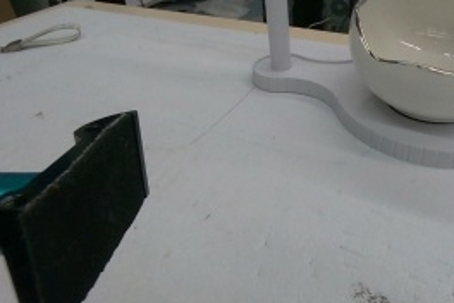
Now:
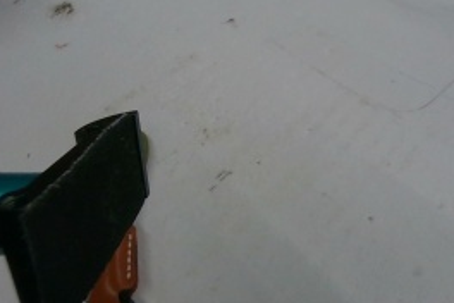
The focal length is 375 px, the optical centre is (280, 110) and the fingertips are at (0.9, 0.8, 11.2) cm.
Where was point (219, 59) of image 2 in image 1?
[21, 144]
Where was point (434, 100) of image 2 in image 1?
[202, 135]
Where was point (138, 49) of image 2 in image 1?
out of view
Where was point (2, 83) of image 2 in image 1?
out of view
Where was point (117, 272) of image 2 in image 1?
out of view
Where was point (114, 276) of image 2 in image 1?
out of view
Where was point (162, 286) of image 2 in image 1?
out of view
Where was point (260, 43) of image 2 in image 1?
[63, 125]
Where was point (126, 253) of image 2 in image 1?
out of view
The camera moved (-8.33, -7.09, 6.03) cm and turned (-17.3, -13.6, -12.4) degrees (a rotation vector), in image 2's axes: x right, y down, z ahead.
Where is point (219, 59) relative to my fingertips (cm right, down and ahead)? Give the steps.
Match in image 1: (21, 144)
Lens distortion: small
With the camera's turn undone = (21, 144) rotated by (17.3, 13.6, 12.4) degrees = (139, -11)
Shift in x = 139 - 219 = -80 px
Pixels from centre = 139 - 280 = -141 px
Depth = (focal length * move right - pixels from centre * move ahead) / shift = (375 * (-8.33) - (-141) * 6.03) / (-80) = (-3123.75 - (-850.23)) / (-80) = -2273.52 / (-80) = 28.4 cm
Right of the camera = (x - centre x) * depth / focal length = (219 - 280) * 28.4 / 375 = -4.6 cm
Down from the camera = (y - centre y) * depth / focal length = (59 - 110) * 28.4 / 375 = -3.9 cm
From the fingertips = (right, down, depth) - fingertips = (-4.6, -3.9, 28.4) - (0.9, 0.8, 11.2) = (-5.5, -4.7, 17.2) cm
Between the fingers? no
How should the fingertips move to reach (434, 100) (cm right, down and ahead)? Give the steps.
Match in image 1: (202, 135)
Lens distortion: small
With the camera's turn undone = (202, 135) rotated by (17.3, 13.6, 12.4) degrees = (300, 13)
Shift in x = 300 - 434 = -134 px
Pixels from centre = 300 - 280 = 20 px
Depth = (focal length * move right - pixels from centre * move ahead) / shift = (375 * (-8.33) - 20 * 6.03) / (-134) = (-3123.75 - 120.6) / (-134) = -3244.35 / (-134) = 24.2 cm
Right of the camera = (x - centre x) * depth / focal length = (434 - 280) * 24.2 / 375 = 9.9 cm
Down from the camera = (y - centre y) * depth / focal length = (100 - 110) * 24.2 / 375 = -0.6 cm
From the fingertips = (right, down, depth) - fingertips = (9.9, -0.6, 24.2) - (0.9, 0.8, 11.2) = (9.0, -1.4, 13.0) cm
Between the fingers? no
